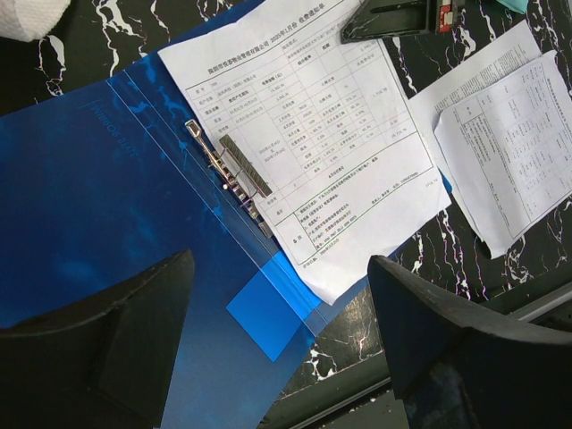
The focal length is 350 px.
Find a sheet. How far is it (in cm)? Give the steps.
Location: (505, 138)
Opposite edges: (489, 87), (551, 209)
Size in pixels = √((551 - 489)² + (209 - 87)²) = 137 px
Actual size ≈ 20.6 cm
Depth = focal length · actual size / size in pixels = 350 · 20.6 / 137 = 52.6 cm
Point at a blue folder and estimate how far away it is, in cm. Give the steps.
Location: (110, 189)
Opposite edges: (10, 115), (272, 402)
Size in pixels = √((272 - 10)² + (402 - 115)²) = 389 px
Actual size ≈ 32.8 cm
Depth = focal length · actual size / size in pixels = 350 · 32.8 / 389 = 29.5 cm
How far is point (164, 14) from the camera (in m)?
0.328
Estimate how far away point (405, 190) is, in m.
0.414
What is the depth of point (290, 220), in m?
0.356
